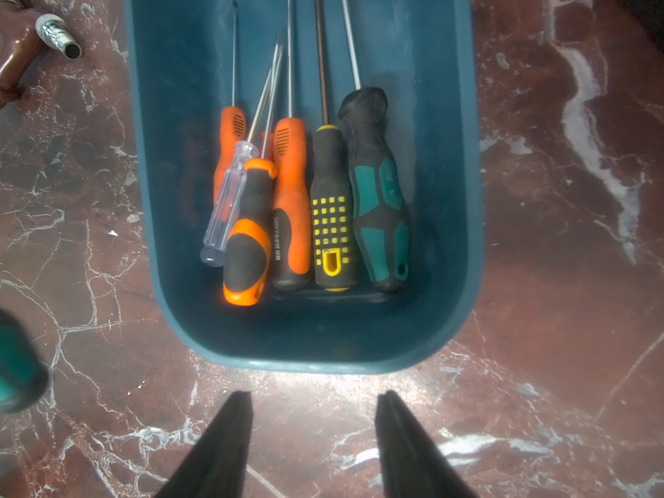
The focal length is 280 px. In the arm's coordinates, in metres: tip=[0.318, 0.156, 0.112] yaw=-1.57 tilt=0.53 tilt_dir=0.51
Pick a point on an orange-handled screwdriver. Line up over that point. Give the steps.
Orange-handled screwdriver: at (234, 121)
Spot straight below the gripper: (334, 365)
Offset right in the image ≈ -0.080 m
Offset up in the image ≈ 0.129 m
Image right, in the arm's axes = (cos(yaw), sin(yaw)) = (cos(-1.57), sin(-1.57)) = (0.001, -1.000)
Image up, in the arm's axes = (-sin(yaw), cos(yaw)) = (1.000, 0.001)
Move = offset right * image right + offset up * image up = -0.080 * (0.001, -1.000) + 0.129 * (1.000, 0.001) = (0.129, 0.080) m
Target = tip + move = (0.318, 0.156) + (0.129, 0.080) = (0.447, 0.236) m
Distance to move = sqrt(0.129^2 + 0.080^2) = 0.152 m
Lined up to begin with (within 0.02 m)? 0.152 >= 0.02, so no
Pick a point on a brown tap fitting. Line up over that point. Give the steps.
Brown tap fitting: at (29, 28)
Spot straight below the gripper: (334, 365)
Offset right in the image ≈ -0.279 m
Offset up in the image ≈ 0.223 m
Image right, in the arm's axes = (cos(yaw), sin(yaw)) = (cos(-1.57), sin(-1.57)) = (0.001, -1.000)
Image up, in the arm's axes = (-sin(yaw), cos(yaw)) = (1.000, 0.001)
Move = offset right * image right + offset up * image up = -0.279 * (0.001, -1.000) + 0.223 * (1.000, 0.001) = (0.223, 0.279) m
Target = tip + move = (0.318, 0.156) + (0.223, 0.279) = (0.541, 0.435) m
Distance to move = sqrt(0.223^2 + 0.279^2) = 0.357 m
Lined up to begin with (within 0.02 m)? 0.357 >= 0.02, so no
